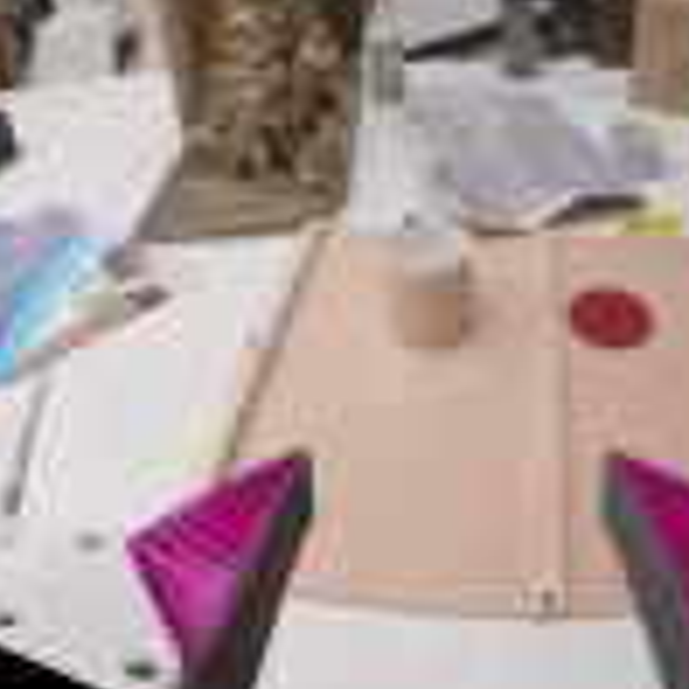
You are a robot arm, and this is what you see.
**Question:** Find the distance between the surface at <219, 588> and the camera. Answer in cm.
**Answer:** roughly 10.8 centimetres

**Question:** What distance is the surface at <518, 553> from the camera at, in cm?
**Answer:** roughly 42.7 centimetres

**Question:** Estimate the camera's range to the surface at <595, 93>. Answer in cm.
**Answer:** roughly 98.6 centimetres

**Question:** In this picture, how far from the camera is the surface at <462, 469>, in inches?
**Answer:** roughly 19.3 inches

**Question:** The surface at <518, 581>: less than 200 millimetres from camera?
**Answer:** no

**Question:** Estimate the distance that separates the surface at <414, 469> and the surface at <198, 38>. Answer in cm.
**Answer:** roughly 63.9 centimetres

